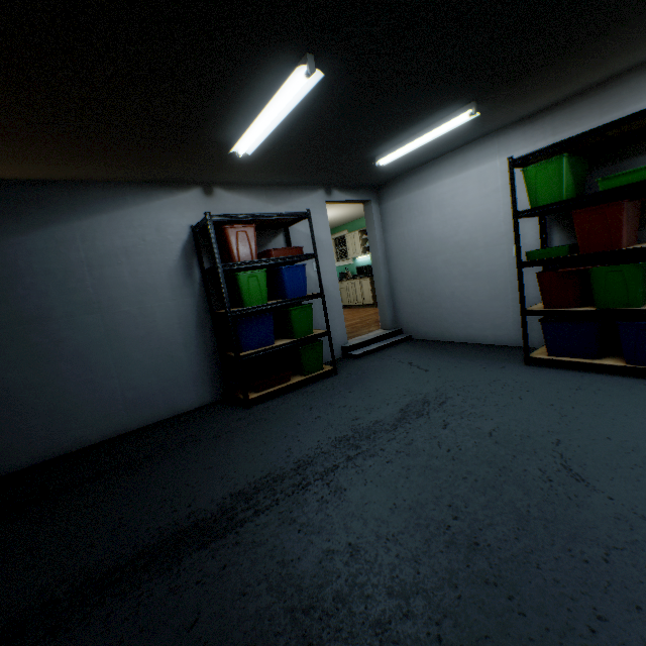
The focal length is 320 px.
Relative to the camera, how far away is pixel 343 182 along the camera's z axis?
4.56 m

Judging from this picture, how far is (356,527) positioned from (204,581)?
709 millimetres

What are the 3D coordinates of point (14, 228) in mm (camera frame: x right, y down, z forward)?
(-2657, -813, 2783)

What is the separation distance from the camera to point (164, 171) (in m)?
3.13

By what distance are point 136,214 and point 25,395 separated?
194cm

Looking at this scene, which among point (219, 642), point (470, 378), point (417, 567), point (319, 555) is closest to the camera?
point (219, 642)

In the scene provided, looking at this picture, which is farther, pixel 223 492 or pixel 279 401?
pixel 279 401

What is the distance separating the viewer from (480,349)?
13.2ft

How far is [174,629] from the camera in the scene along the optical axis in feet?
4.00

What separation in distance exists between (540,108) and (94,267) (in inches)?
182

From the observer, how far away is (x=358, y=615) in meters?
1.16

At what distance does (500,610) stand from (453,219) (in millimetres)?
4039

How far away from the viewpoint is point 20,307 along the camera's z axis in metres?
2.81

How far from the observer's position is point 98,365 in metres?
3.14

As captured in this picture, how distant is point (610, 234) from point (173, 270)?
158 inches

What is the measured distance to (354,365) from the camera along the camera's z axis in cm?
424

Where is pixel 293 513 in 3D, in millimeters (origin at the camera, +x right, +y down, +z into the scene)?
(-159, 1017, 1727)

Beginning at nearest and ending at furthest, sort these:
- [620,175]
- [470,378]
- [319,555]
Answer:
[319,555], [620,175], [470,378]

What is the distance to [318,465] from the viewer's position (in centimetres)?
212

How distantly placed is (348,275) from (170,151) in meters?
7.13

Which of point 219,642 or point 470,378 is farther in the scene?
point 470,378

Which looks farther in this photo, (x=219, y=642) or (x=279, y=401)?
(x=279, y=401)

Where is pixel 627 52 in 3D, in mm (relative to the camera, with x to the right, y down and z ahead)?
(2284, -2026, 2424)
